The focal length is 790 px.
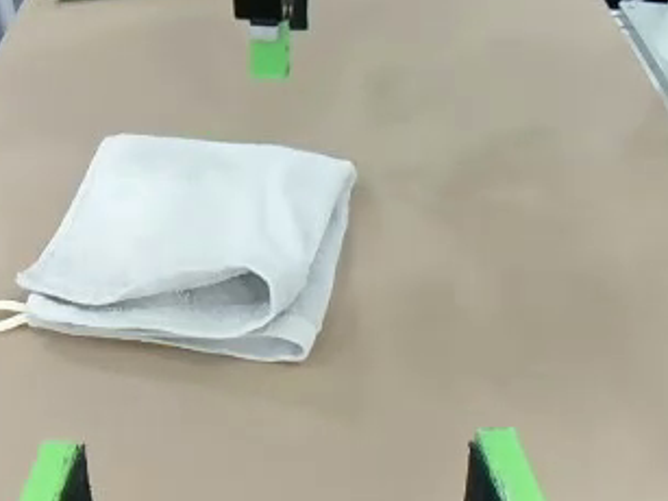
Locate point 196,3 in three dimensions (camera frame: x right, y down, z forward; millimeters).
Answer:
(-132, -241, 737)

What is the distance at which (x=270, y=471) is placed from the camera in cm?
39.9

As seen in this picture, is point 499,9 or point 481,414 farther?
point 499,9

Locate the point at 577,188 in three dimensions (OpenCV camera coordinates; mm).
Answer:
(176, -44, 552)

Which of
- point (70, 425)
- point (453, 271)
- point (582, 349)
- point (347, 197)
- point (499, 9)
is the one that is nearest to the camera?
point (70, 425)

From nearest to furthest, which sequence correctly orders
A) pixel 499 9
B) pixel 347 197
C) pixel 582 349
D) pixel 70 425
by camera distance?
pixel 70 425
pixel 582 349
pixel 347 197
pixel 499 9

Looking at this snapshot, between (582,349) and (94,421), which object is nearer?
(94,421)

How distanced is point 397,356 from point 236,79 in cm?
30.1

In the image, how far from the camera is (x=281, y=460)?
40.4cm

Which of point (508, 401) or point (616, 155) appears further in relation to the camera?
point (616, 155)

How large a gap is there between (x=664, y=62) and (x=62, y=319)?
776mm

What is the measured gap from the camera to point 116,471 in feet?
1.299

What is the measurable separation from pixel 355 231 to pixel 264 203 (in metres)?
0.067

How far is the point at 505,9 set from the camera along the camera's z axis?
0.726 m

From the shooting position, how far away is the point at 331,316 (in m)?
0.472

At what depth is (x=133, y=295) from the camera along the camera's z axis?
1.558 ft

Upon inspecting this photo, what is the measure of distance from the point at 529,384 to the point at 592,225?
0.472 ft

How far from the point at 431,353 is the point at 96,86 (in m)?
0.376

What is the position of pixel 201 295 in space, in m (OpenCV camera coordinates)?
(-0.082, 0.028, 0.481)

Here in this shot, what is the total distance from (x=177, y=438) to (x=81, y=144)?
277 mm

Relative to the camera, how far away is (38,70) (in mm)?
659

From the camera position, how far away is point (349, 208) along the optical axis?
53.6 cm

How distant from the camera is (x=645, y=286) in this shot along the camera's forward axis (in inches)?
19.20
